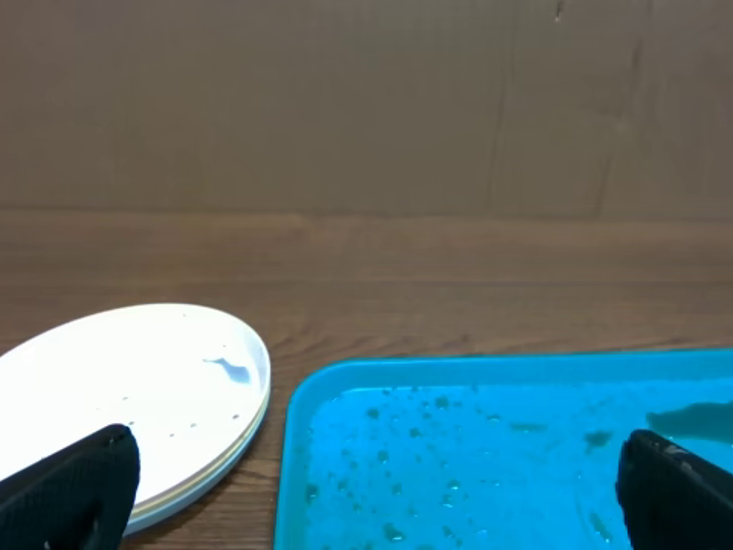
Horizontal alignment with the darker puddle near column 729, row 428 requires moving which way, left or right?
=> right
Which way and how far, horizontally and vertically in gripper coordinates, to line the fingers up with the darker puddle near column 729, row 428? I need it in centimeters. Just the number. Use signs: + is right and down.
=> 23.1, 16.1
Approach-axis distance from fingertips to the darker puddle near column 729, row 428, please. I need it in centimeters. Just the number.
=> 17.7
